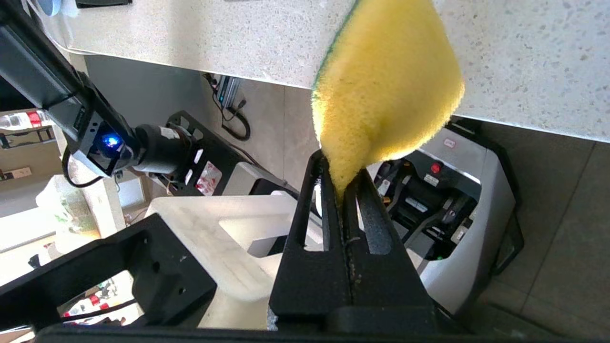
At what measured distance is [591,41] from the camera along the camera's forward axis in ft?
0.650

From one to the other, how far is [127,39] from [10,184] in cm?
281.6

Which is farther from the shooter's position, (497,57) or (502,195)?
(502,195)

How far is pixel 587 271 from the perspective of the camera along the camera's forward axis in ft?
3.014

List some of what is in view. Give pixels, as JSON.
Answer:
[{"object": "sponge", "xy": [386, 85]}]

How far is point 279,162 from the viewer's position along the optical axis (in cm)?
171.2

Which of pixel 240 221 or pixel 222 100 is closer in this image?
pixel 240 221

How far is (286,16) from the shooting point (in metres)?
0.353

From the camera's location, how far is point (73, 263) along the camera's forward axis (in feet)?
0.702

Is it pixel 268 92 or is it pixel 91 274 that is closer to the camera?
pixel 91 274

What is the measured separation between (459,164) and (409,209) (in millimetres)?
216

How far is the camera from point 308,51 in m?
0.346

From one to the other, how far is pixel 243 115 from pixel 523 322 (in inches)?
62.80

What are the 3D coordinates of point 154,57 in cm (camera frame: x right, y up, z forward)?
(-29.1, 21.8, 58.1)

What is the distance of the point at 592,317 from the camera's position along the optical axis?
3.084ft

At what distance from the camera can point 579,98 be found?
0.683 ft

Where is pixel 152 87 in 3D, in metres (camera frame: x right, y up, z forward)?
(-0.838, 0.453, 1.653)
